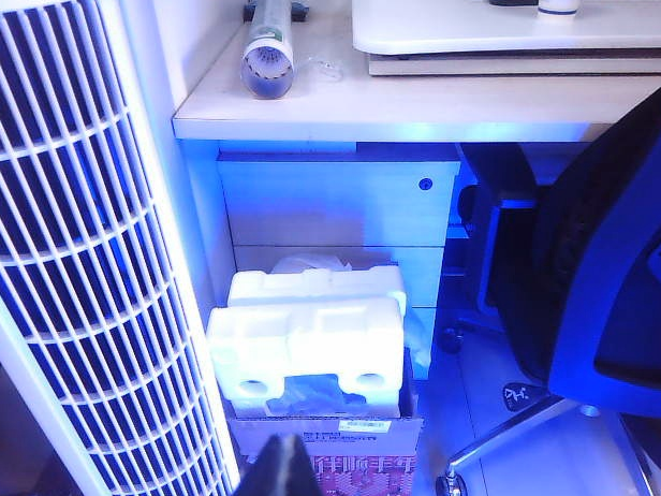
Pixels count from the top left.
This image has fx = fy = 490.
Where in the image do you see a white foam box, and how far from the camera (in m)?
(310,339), 0.733 metres

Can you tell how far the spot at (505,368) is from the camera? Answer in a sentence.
The depth is 1.284 metres.

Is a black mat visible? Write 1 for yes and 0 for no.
0

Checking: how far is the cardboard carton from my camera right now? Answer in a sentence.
It's roughly 0.883 metres from the lens.

